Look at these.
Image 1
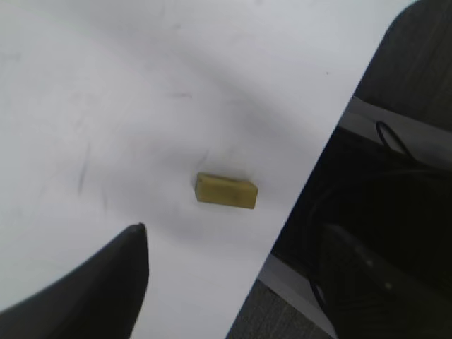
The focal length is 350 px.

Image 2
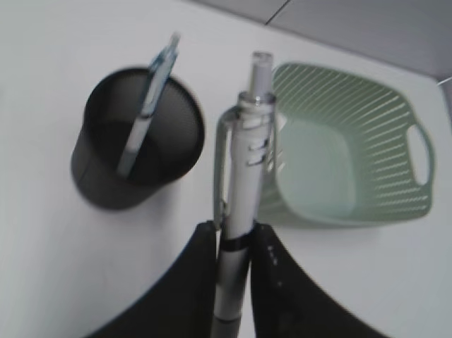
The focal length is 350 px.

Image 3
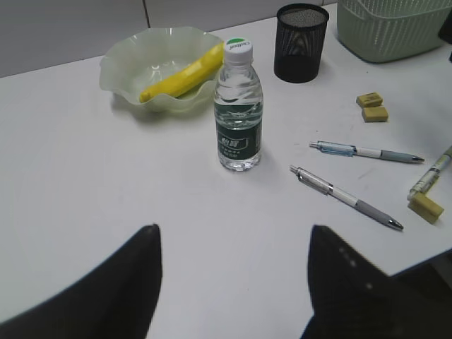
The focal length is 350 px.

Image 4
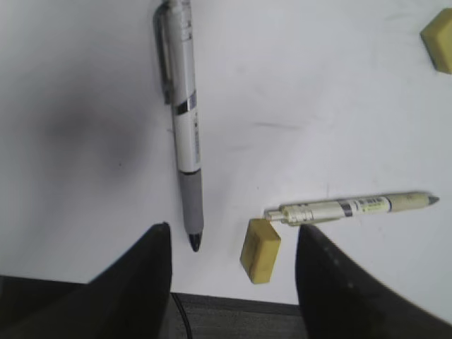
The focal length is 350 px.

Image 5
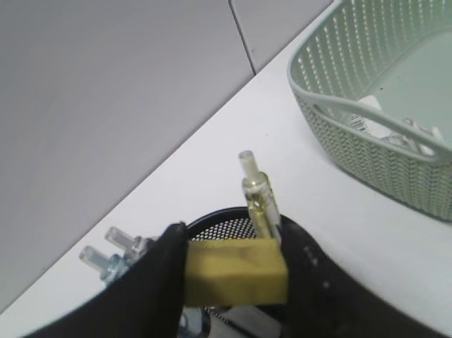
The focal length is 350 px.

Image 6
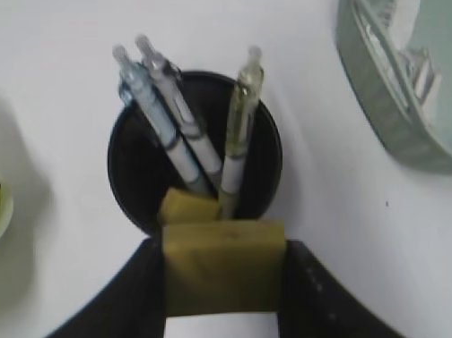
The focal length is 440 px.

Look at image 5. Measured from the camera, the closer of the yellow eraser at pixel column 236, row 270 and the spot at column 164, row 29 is the yellow eraser at pixel column 236, row 270.
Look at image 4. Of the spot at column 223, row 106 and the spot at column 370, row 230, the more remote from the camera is the spot at column 370, row 230.
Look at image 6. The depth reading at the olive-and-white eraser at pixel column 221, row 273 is 4.5 inches.
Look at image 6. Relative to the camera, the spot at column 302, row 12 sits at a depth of 12.7 inches.
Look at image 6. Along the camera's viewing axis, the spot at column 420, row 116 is 9.0 inches out.
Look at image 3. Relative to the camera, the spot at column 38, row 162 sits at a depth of 19.0 inches.
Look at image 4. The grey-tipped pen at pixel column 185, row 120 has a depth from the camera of 6.6 inches.
